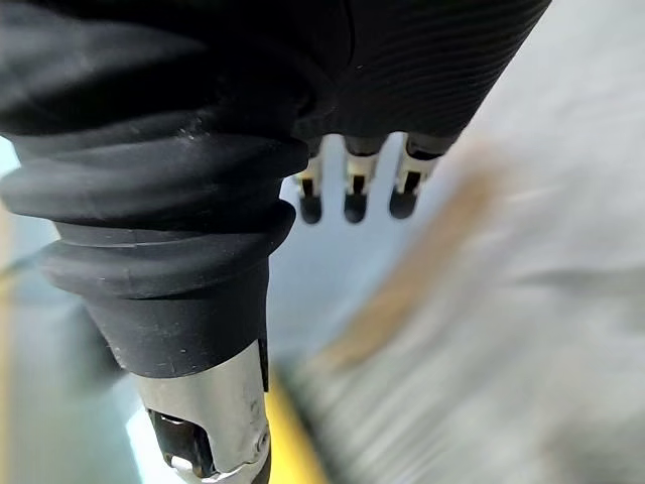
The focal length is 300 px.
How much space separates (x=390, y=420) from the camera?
0.657m

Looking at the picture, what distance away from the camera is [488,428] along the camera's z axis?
0.526 m

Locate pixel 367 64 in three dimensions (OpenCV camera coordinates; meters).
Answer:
(0.011, -0.041, 0.066)

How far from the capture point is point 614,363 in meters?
0.431

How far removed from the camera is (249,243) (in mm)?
62

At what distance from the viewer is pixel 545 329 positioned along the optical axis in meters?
0.491

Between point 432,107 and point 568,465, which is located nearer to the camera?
point 432,107

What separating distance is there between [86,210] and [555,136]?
0.675 meters

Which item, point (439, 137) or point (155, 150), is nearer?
point (155, 150)

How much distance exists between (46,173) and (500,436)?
2.190ft

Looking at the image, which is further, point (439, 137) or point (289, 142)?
point (439, 137)

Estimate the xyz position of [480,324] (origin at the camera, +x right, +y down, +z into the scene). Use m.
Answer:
(0.302, 0.129, 0.556)

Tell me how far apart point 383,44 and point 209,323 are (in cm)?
6.8

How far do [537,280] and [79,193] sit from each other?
61.8cm

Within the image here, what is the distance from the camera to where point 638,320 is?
41.9 cm

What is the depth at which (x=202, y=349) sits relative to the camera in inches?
2.68

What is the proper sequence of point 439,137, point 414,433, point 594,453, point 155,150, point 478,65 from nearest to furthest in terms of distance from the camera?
1. point 155,150
2. point 478,65
3. point 439,137
4. point 594,453
5. point 414,433

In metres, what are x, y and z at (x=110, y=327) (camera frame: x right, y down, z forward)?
(-0.043, 0.015, 0.063)

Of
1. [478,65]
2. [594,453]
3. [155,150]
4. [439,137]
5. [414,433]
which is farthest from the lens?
[414,433]

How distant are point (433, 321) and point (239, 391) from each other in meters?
0.601

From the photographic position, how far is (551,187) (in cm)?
51.2

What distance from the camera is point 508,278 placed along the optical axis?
53.6 centimetres

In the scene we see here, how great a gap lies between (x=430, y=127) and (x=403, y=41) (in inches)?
1.61
